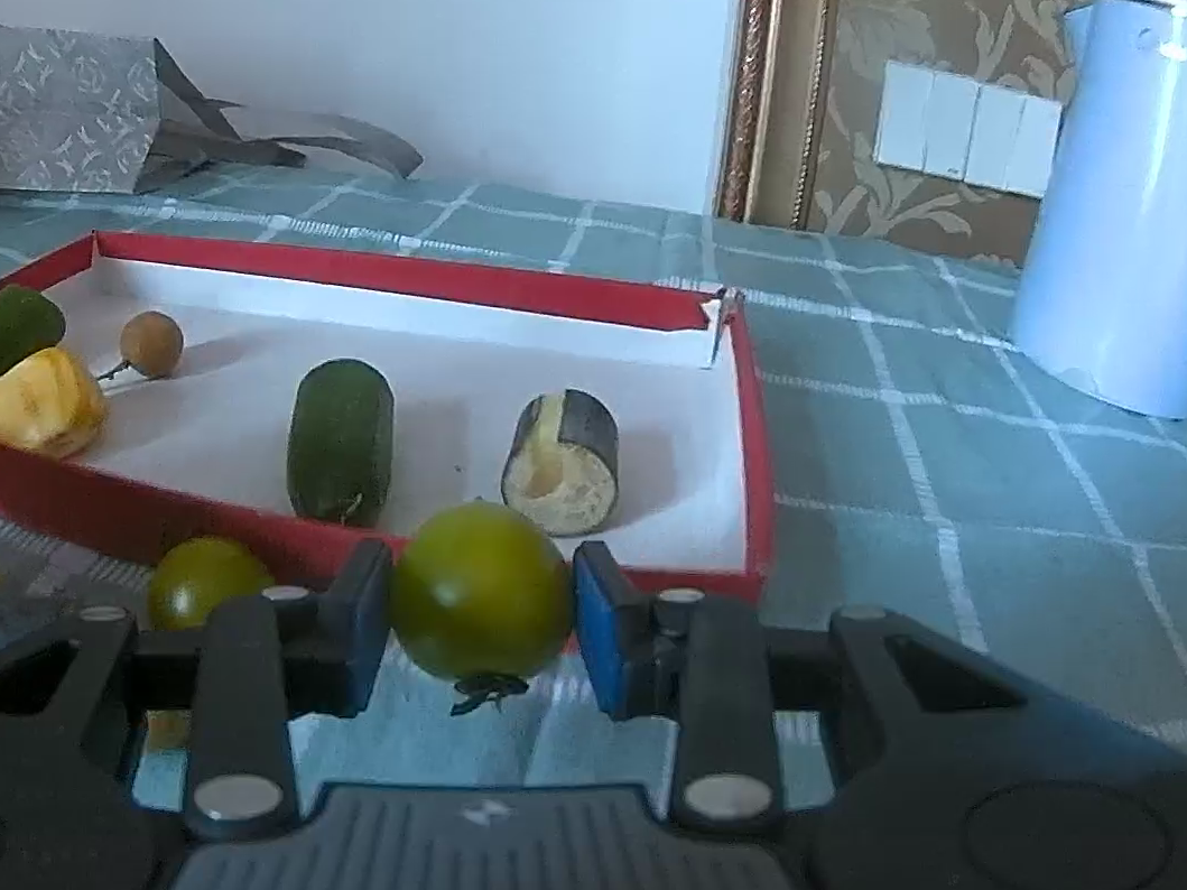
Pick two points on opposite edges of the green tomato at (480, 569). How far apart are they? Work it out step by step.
Physical size: about 2.8 cm
Edges: (480, 501), (480, 679)
Apparent size = 679 - 501 = 178 px
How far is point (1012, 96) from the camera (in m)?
0.596
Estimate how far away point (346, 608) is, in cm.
9.7
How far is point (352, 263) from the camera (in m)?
0.385
